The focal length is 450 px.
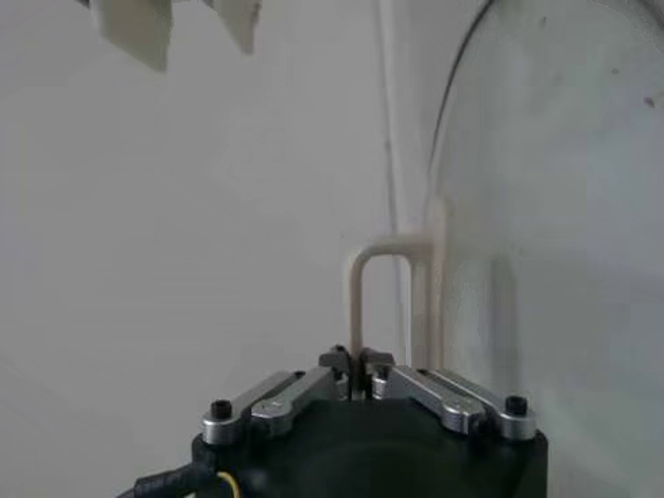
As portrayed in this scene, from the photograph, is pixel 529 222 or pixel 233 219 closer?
pixel 529 222

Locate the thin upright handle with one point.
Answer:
(356, 301)

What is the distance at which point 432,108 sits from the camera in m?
0.337

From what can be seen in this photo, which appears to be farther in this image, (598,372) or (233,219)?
(233,219)

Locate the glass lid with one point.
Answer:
(598, 244)

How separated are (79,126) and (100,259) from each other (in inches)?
6.71

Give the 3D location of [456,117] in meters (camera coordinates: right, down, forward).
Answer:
(0.077, -0.081, 0.275)

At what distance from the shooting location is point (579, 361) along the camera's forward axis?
0.164m

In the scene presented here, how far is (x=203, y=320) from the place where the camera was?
591 millimetres

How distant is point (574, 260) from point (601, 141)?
0.044m

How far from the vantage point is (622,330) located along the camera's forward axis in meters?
0.137

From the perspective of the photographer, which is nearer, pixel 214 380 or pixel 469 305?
pixel 469 305

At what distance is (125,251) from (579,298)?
55.4cm

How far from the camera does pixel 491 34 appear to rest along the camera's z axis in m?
0.213

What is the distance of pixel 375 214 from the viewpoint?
1.889ft

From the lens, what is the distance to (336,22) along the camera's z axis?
551 mm

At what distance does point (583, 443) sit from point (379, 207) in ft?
1.408

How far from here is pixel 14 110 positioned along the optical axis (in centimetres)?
55.9

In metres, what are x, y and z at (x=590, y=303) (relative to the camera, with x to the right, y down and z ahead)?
(0.090, 0.019, 0.153)
